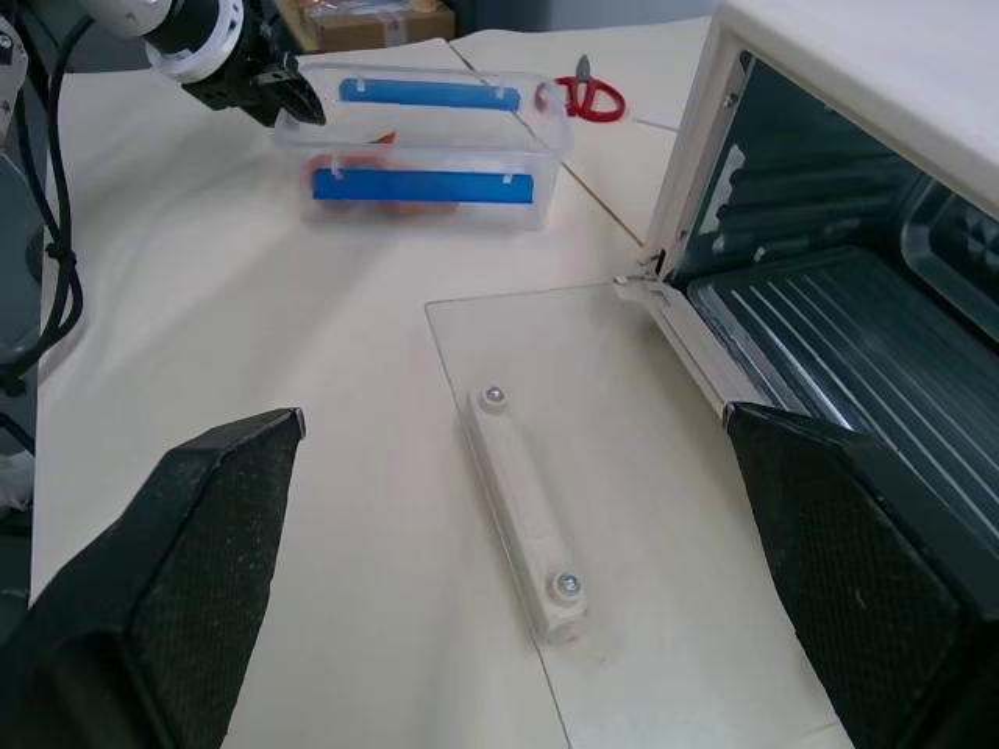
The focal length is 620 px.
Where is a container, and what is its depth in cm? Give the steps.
Pixel: (473, 170)
Edge pixels: (274, 137), (563, 154)
Size in the image = sqrt((563 - 274)^2 + (154 - 137)^2) = 289 px
Real size: about 18.8 cm
Depth = focal length * real size / size in the image = 620 * 18.8 / 289 = 40.3 cm
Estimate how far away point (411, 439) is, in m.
0.326
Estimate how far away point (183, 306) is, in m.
0.387
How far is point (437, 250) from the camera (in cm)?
44.0
